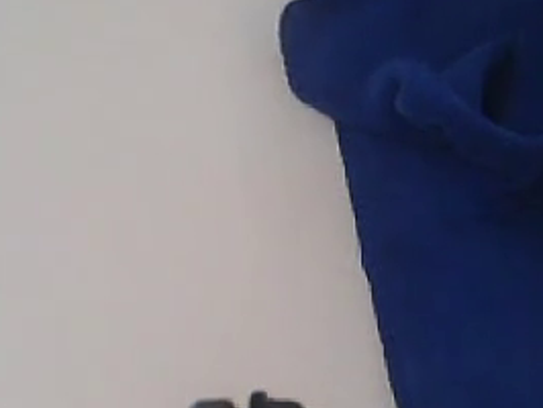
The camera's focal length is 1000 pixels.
The difference in camera distance, the spot at pixel (174, 17) minus the spot at pixel (264, 329), is 2 inches.
Measured from the camera, the spot at pixel (27, 225) is 15 inches away.
By my estimate, the spot at pixel (35, 9) is 17 inches from the camera.
The camera sees the spot at pixel (384, 117) at a depth of 16 inches.
